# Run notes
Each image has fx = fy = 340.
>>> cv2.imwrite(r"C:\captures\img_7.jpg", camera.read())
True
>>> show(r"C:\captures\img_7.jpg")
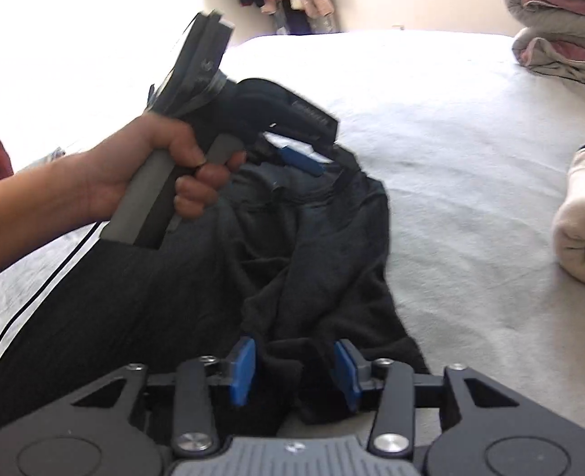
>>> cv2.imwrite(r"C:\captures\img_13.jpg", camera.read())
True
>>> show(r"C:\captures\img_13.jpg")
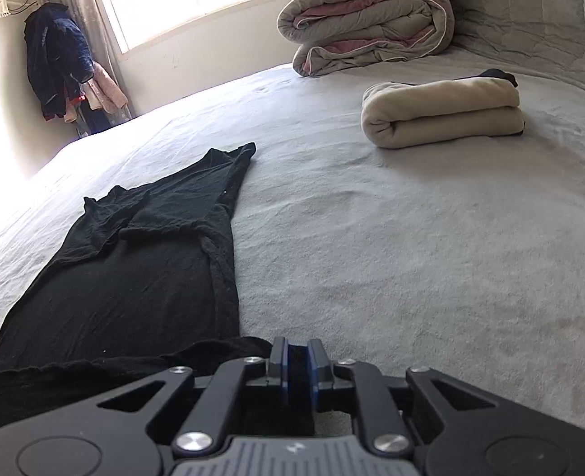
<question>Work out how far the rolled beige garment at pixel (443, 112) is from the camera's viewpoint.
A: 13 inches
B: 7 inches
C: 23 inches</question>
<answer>A</answer>
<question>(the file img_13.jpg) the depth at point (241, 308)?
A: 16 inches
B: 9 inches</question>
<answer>B</answer>
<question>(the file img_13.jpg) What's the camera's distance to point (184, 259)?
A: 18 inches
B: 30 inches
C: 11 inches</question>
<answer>C</answer>
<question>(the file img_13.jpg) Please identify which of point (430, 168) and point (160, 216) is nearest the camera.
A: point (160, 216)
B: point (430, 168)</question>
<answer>B</answer>
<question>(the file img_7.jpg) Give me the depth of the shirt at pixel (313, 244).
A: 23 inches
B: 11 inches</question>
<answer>B</answer>
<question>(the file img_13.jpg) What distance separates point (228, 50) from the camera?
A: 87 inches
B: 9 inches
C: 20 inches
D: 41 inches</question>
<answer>A</answer>
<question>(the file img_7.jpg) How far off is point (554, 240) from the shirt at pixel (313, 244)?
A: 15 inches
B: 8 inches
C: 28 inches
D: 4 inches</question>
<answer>B</answer>
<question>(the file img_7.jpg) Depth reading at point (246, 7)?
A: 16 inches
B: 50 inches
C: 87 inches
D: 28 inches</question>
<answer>C</answer>
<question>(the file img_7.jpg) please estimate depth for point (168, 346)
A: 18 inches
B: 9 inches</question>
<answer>B</answer>
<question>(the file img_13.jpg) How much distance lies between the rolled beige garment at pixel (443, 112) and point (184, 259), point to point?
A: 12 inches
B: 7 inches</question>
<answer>A</answer>
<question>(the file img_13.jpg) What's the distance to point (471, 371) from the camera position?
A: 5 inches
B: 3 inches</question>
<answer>A</answer>
